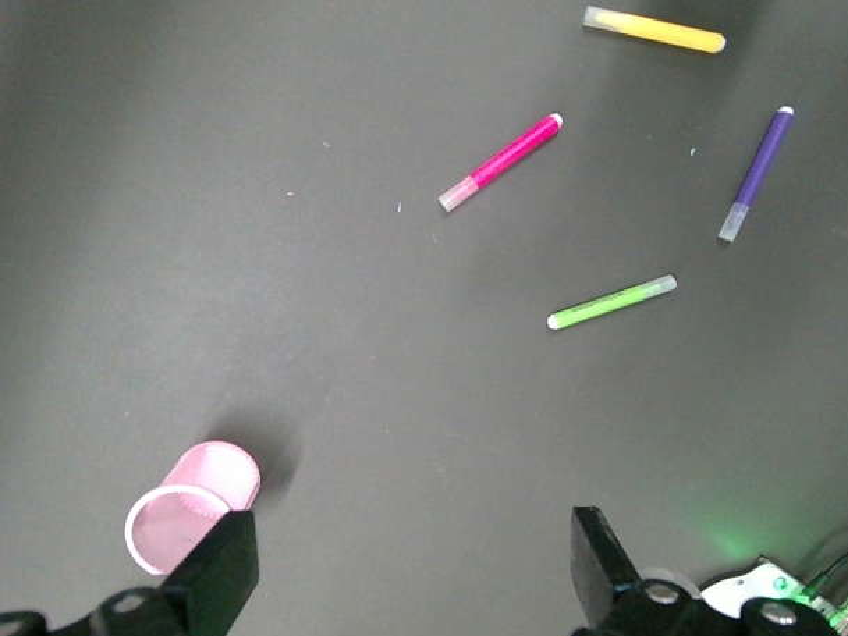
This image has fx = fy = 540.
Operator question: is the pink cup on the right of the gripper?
no
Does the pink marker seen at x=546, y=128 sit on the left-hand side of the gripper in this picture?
no
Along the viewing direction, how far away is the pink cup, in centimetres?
48.3 cm
